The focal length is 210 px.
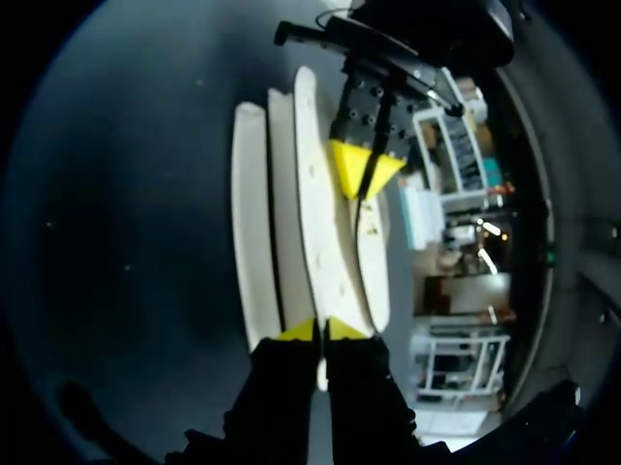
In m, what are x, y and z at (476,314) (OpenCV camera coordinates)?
(2.611, 1.224, 2.567)

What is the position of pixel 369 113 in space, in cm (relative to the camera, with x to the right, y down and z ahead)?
(3.0, -8.0, 11.0)

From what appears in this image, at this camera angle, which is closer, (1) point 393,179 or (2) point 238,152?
(2) point 238,152

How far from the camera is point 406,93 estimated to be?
4.17 inches

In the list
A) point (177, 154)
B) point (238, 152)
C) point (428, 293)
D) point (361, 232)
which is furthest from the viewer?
point (428, 293)

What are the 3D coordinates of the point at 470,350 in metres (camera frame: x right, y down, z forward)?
(2.540, 1.856, 2.461)

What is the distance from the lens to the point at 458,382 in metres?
2.62

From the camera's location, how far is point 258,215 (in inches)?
5.49

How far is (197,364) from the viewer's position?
0.292 feet

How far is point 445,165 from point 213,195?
3.08m

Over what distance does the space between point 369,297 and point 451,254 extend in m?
4.50

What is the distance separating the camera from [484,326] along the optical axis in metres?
2.26

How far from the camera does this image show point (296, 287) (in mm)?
128

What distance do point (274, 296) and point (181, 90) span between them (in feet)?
0.54

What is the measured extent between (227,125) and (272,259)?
0.342 feet

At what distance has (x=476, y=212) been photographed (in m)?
2.57

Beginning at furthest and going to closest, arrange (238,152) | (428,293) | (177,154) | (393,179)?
(428,293) → (393,179) → (238,152) → (177,154)

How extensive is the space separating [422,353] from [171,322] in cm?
416.8

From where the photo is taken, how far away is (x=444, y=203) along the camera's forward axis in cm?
249.7

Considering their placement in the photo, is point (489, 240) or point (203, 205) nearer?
point (203, 205)

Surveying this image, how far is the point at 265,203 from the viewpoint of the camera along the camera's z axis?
14.2 cm

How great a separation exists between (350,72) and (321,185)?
0.265ft

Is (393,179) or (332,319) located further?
(393,179)
